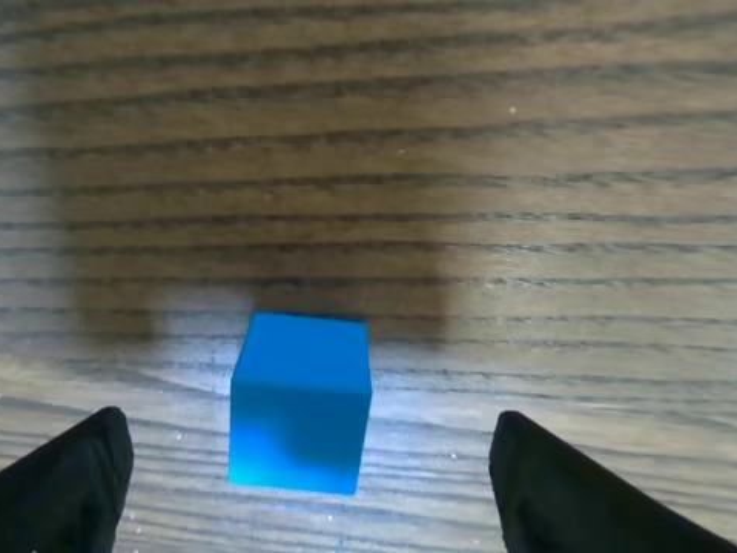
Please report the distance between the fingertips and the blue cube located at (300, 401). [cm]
1.1 cm
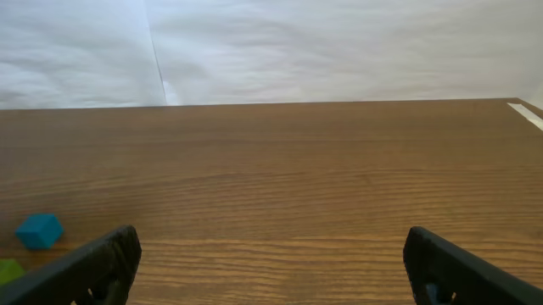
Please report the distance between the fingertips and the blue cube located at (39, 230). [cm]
32.3 cm
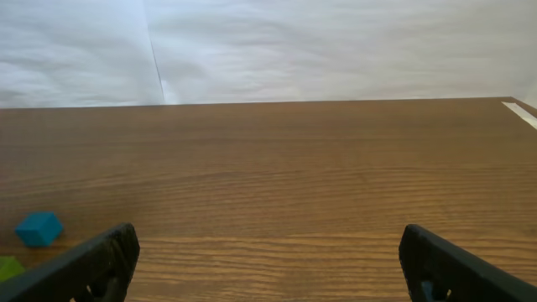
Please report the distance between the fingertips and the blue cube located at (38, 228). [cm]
32.2 cm
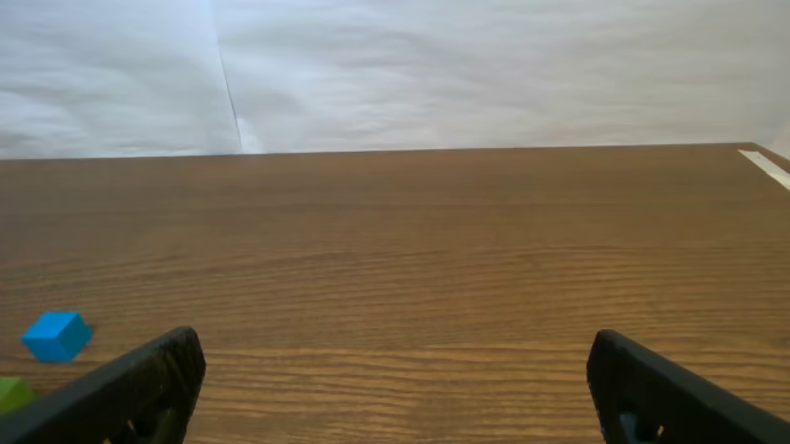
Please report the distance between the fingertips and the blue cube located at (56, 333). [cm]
32.3 cm
